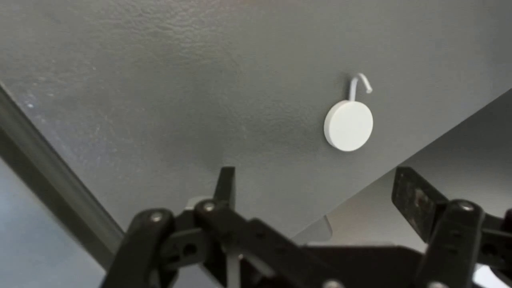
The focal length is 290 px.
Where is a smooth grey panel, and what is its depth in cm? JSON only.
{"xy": [240, 100], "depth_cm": 17.3}
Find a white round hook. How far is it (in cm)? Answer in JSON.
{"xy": [349, 125], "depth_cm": 19.3}
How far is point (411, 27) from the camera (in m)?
0.195
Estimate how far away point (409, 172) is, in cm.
14.7
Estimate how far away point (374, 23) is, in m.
0.186
